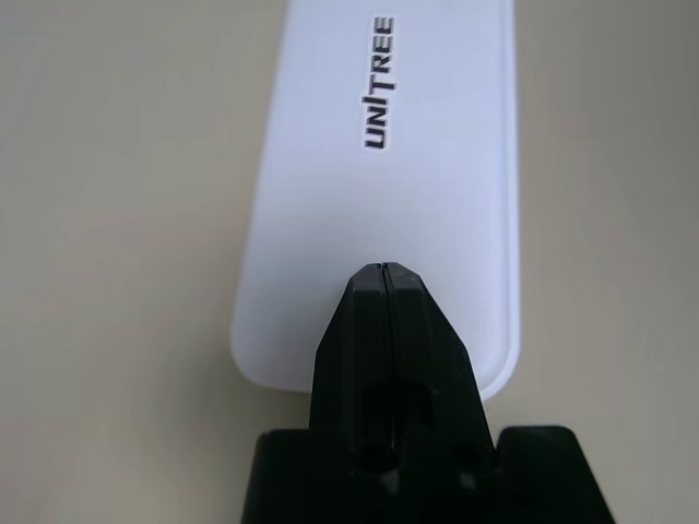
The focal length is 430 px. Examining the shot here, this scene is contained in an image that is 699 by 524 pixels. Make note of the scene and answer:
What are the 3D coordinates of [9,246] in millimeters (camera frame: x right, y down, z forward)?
(-138, -8, 171)

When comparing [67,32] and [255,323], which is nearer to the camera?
[255,323]

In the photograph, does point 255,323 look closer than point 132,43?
Yes

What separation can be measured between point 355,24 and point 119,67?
0.110 meters

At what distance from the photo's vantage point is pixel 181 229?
0.166 metres

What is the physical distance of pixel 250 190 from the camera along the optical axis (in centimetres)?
16.7

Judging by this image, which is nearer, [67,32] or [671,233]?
[671,233]

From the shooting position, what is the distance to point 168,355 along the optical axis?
0.156 meters

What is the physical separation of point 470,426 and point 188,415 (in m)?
0.117

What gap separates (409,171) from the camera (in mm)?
167

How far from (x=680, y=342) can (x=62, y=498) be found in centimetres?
22.0

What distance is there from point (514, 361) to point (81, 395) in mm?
156

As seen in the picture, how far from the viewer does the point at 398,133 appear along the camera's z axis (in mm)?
171

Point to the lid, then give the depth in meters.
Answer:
(404, 164), 0.168 meters

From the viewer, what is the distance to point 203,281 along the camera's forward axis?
0.160m

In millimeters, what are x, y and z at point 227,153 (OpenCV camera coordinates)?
(-50, -46, 174)

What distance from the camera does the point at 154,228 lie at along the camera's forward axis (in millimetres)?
168

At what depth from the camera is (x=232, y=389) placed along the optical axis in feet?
0.500
